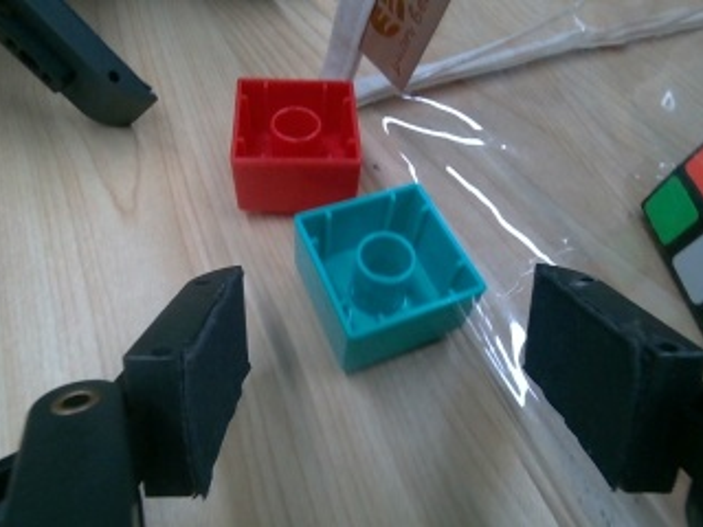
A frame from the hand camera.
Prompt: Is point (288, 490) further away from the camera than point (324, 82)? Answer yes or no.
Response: no

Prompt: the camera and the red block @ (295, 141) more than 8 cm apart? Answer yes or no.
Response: yes

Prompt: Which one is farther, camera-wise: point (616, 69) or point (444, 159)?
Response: point (616, 69)

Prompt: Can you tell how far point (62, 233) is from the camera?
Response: 12.5 cm

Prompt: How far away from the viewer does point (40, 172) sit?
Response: 13.5 cm

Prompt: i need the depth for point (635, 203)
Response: 14.7 cm

